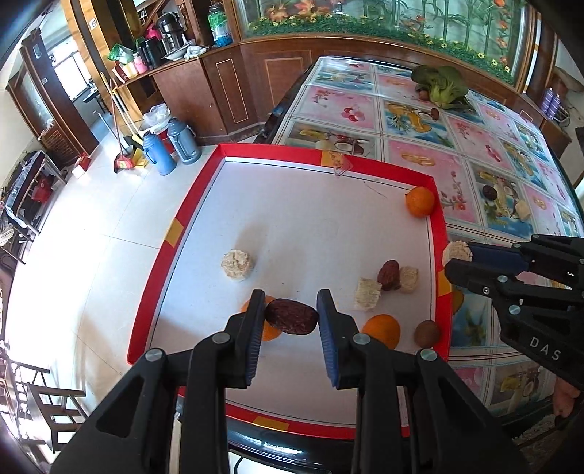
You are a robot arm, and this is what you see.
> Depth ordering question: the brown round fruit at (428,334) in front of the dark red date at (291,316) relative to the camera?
no
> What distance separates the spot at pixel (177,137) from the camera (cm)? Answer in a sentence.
The spot at pixel (177,137) lies at roughly 125.0 cm from the camera.
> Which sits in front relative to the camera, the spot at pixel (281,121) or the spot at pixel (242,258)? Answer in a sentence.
Of the spot at pixel (281,121) and the spot at pixel (242,258), nearest the camera position is the spot at pixel (242,258).
